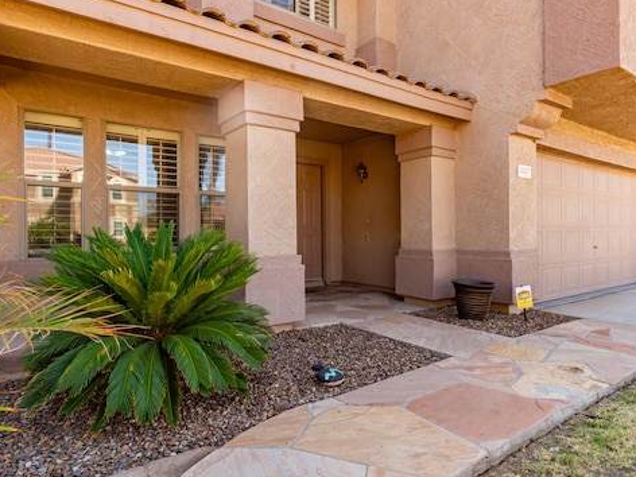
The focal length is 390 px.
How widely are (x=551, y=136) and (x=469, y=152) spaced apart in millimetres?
1368

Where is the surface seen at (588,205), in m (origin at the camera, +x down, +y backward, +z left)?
(-0.61, -7.45, -4.99)

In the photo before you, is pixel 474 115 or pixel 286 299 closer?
pixel 286 299

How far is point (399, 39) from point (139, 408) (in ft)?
22.9

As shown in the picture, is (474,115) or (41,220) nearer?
(41,220)

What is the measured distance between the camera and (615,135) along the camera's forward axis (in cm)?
736

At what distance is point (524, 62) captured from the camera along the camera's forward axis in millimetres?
5286

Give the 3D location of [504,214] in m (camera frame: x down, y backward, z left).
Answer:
(-0.32, -5.49, -2.55)

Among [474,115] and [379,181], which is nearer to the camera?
[474,115]

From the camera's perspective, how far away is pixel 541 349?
4.03 meters

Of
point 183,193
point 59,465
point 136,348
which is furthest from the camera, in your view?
point 183,193

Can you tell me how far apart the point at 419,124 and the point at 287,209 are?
2.55 metres

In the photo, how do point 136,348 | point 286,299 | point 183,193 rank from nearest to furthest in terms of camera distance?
point 136,348 → point 286,299 → point 183,193

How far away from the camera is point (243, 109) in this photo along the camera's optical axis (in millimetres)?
4176

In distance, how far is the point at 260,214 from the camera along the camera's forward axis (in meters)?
4.28

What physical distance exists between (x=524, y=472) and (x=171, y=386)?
6.93 feet

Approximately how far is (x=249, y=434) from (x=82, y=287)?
4.83 feet

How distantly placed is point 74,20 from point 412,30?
17.5ft

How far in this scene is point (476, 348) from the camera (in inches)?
160

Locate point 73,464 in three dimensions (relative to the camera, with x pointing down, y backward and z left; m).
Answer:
(1.20, -2.06, 1.30)

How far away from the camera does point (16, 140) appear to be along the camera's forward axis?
4388mm

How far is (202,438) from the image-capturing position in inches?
92.5

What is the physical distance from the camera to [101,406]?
236cm
